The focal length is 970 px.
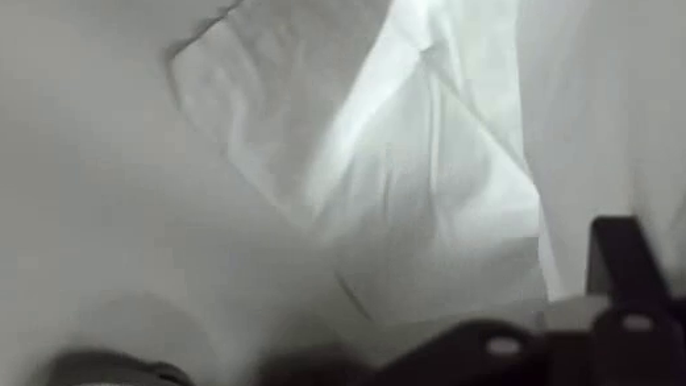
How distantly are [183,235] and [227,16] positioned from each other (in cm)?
11.7

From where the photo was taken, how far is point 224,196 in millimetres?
481

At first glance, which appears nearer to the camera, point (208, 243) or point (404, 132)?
point (404, 132)

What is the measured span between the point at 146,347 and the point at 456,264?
171 mm

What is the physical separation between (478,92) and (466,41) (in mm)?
25

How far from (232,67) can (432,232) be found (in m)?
0.124

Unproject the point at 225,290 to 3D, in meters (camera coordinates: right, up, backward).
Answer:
(-0.059, -0.050, -0.506)

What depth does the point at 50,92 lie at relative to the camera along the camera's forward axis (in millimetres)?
466

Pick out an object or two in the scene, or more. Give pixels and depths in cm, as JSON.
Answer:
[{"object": "loose tissue", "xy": [420, 96], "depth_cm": 44.7}]

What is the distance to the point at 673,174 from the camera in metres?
0.148

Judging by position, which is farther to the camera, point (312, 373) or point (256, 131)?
point (312, 373)

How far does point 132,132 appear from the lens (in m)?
0.470

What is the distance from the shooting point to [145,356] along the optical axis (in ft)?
1.739

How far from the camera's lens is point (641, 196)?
0.501 ft

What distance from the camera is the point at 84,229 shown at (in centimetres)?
49.7

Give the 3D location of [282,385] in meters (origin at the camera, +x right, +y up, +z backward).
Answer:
(-0.031, -0.104, -0.531)

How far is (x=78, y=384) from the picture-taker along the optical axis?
20.11 inches

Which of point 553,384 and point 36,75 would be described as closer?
point 553,384
